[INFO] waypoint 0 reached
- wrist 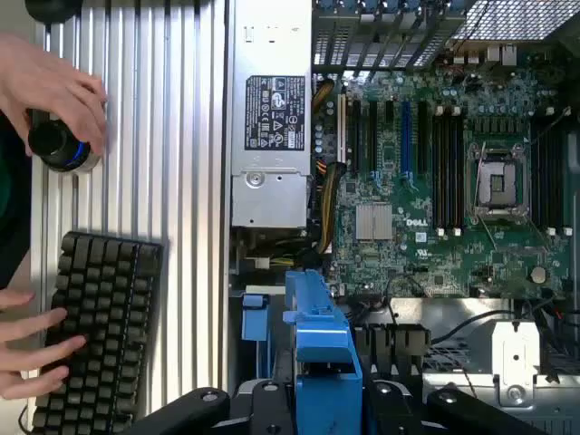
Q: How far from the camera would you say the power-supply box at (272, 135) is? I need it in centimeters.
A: 30
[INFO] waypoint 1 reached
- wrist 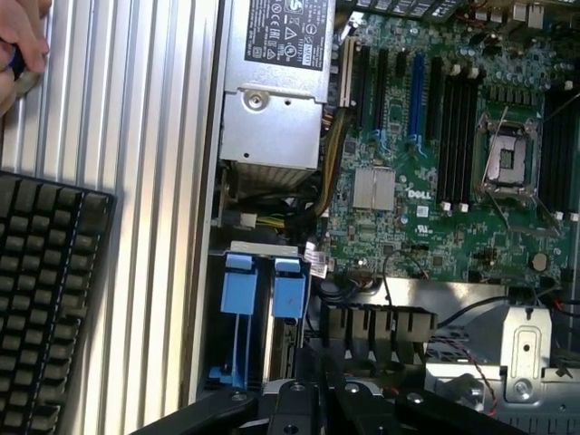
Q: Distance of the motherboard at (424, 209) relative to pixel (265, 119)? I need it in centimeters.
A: 24
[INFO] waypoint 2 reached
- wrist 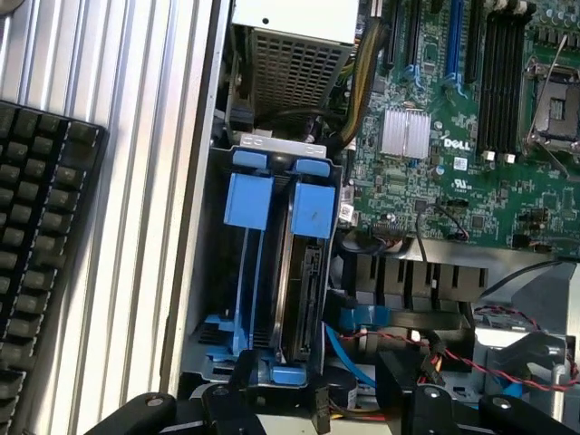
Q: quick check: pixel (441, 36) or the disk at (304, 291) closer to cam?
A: disk at (304, 291)
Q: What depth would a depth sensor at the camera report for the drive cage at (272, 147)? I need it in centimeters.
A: 18
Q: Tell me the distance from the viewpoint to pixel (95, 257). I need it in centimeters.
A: 32
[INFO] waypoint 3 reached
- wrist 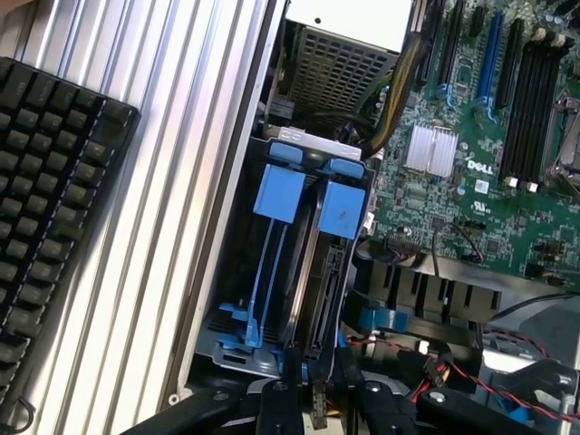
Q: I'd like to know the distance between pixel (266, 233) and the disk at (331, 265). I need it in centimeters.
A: 4
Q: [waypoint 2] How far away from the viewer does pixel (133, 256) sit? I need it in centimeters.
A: 32
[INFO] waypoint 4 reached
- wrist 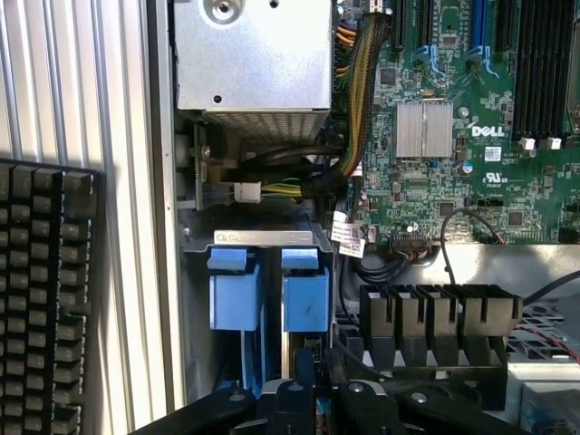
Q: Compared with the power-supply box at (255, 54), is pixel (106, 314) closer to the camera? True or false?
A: False
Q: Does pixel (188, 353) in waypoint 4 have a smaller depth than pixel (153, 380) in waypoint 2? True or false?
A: True
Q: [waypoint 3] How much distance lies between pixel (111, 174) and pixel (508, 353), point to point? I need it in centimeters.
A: 34
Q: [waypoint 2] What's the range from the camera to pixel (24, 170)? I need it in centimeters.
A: 28
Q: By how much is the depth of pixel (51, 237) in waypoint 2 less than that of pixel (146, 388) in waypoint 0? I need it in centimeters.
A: 18
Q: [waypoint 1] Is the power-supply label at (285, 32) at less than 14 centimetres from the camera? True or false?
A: False
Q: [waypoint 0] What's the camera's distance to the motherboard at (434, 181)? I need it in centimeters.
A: 44
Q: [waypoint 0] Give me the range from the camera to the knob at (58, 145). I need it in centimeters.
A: 42
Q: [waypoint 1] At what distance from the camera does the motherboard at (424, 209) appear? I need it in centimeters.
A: 39
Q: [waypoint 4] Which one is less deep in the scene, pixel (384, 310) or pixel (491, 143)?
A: pixel (384, 310)
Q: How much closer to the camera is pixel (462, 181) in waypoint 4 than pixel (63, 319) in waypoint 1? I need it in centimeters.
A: 5
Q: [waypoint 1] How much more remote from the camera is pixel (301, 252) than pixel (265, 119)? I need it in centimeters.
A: 10
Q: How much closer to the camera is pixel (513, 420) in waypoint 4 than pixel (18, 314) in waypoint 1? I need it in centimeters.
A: 10
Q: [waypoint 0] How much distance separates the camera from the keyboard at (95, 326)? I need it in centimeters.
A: 43
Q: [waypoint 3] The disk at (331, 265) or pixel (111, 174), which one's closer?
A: disk at (331, 265)
